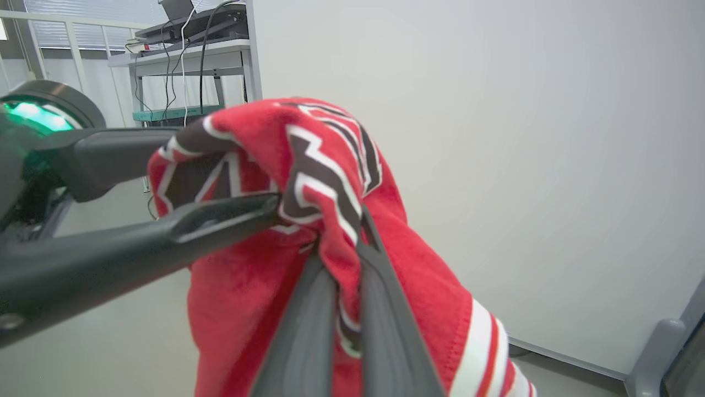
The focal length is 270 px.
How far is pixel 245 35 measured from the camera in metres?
0.89

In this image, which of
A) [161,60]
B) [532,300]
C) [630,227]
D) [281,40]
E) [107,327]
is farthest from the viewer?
[161,60]

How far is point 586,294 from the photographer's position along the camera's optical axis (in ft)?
1.72

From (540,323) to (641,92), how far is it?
1.616 ft

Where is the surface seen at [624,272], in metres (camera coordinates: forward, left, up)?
(0.481, -0.516, -0.141)

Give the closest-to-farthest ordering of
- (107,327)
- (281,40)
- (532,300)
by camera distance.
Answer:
(532,300), (281,40), (107,327)

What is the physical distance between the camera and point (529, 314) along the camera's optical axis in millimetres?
598

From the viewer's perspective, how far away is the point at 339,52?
0.62 meters

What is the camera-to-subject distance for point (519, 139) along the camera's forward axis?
498mm

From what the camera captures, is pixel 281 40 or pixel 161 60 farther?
pixel 161 60

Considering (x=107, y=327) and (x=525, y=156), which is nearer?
(x=525, y=156)

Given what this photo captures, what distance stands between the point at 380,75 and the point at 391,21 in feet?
0.34

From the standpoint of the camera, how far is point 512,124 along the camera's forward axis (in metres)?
0.50

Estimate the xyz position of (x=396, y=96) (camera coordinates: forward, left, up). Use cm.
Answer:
(58.5, -10.2, 21.8)

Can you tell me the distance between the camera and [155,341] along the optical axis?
0.72 meters

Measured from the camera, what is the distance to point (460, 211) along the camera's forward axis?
0.60m

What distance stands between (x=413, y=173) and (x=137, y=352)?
853 mm

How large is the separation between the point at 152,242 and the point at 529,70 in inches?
22.80

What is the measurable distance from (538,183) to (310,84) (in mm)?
554

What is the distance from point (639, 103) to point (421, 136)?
0.36 metres

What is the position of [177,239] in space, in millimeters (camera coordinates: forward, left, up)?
(69, 44, -11)

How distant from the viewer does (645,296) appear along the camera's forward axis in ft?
1.56

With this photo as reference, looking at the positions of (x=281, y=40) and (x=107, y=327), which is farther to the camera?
(x=107, y=327)
